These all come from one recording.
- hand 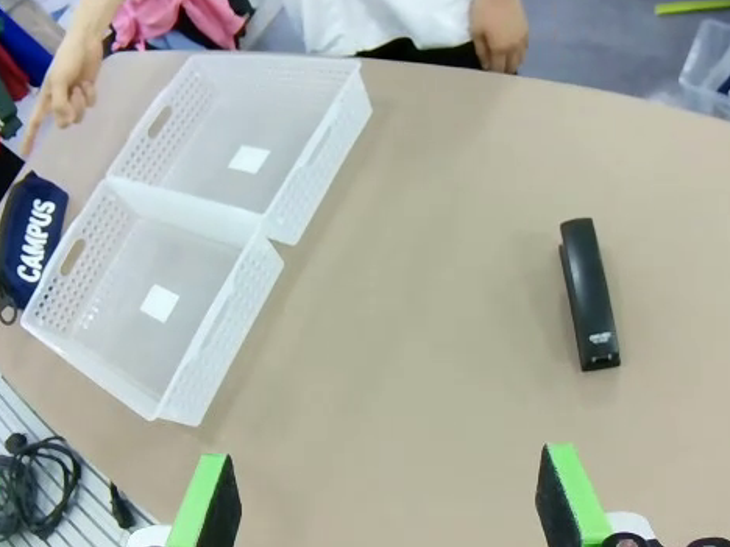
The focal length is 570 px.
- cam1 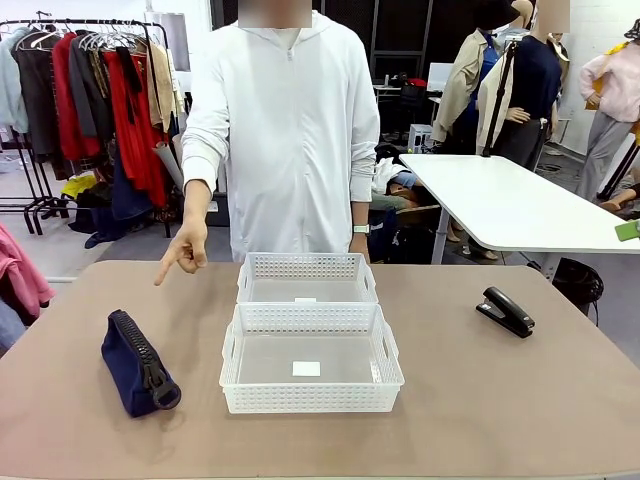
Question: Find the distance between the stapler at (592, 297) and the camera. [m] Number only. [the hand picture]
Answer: 0.42

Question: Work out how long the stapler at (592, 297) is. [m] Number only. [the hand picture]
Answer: 0.12

